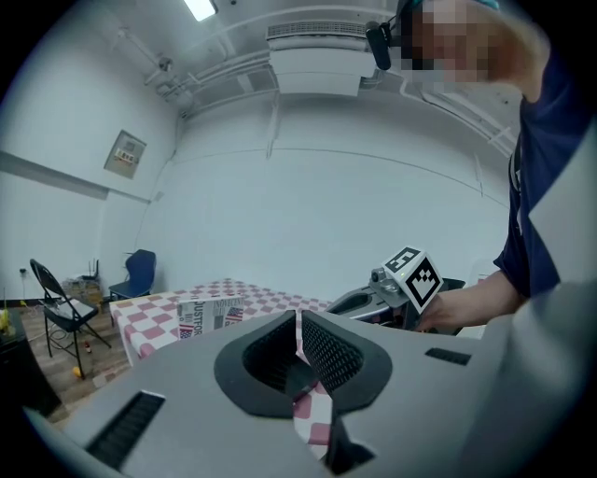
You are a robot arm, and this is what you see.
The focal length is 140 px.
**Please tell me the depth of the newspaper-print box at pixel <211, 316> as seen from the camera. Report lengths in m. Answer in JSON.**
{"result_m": 0.43}

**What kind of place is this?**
It is a plain indoor room with white walls and a table with a checkered cover.

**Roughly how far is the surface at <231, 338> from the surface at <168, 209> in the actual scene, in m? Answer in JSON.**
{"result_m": 2.36}

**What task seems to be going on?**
Handling objects with hand-held grippers

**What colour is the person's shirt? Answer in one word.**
Blue

